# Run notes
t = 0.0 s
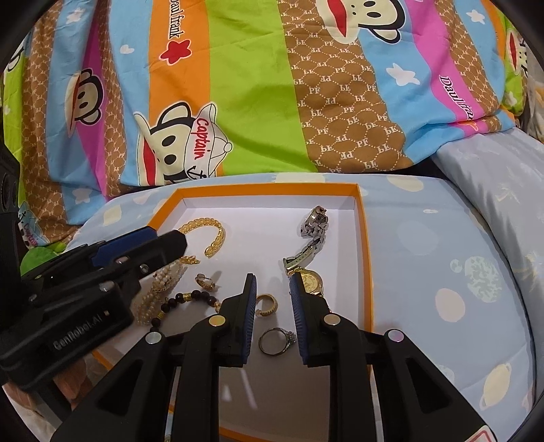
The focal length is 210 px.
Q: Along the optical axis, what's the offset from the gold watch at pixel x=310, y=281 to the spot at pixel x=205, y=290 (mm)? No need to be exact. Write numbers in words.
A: twenty-three millimetres
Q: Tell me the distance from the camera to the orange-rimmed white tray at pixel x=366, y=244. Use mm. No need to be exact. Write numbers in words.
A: one hundred thirty-six millimetres
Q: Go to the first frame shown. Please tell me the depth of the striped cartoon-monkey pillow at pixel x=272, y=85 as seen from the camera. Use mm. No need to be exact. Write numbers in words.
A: two hundred eighty-four millimetres
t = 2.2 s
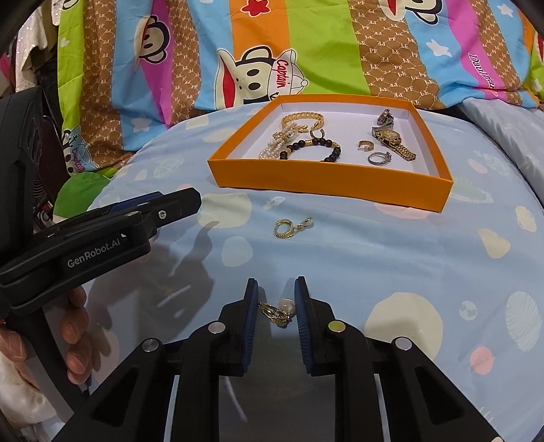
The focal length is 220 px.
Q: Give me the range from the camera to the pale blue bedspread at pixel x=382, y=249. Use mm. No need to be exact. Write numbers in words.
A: one hundred thirty-one millimetres
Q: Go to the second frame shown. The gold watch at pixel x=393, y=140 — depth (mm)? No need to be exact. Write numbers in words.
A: two hundred three millimetres
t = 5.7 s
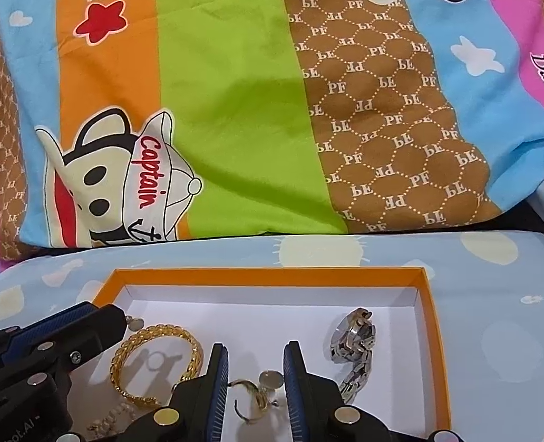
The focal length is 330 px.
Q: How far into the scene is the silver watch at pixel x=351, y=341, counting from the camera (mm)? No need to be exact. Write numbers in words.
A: one hundred fifty-eight millimetres
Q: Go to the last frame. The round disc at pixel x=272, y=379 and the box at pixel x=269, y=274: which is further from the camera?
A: the box
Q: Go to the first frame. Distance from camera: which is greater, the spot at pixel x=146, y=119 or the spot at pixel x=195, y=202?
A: the spot at pixel x=146, y=119
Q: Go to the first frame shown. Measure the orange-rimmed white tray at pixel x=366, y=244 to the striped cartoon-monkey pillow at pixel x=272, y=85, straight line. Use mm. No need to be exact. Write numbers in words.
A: two hundred ninety-two millimetres
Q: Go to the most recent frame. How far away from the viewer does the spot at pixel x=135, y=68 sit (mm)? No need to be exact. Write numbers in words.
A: three hundred twenty-one millimetres
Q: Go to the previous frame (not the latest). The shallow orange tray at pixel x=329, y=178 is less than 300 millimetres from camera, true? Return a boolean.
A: true
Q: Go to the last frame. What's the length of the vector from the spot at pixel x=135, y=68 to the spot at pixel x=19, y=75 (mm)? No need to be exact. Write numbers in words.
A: one hundred seventy-two millimetres
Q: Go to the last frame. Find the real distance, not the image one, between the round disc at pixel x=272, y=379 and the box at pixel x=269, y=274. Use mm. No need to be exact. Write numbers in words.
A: sixty-two millimetres
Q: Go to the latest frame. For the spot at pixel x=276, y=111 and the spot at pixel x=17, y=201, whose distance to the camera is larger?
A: the spot at pixel x=17, y=201
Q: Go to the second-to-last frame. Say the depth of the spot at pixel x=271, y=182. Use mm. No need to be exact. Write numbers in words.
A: one hundred eighty-five millimetres
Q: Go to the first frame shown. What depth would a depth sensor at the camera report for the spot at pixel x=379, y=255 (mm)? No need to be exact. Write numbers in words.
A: one hundred fifty-nine millimetres
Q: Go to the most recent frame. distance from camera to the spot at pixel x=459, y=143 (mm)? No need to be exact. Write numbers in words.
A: two hundred forty-nine millimetres
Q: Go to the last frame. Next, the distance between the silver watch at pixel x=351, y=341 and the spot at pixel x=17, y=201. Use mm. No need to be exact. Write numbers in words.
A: four hundred sixty-seven millimetres
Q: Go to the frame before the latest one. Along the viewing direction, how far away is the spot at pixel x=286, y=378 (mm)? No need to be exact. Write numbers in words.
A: ninety-two millimetres
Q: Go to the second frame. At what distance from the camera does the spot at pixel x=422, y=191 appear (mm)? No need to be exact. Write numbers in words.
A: one hundred thirty-four millimetres
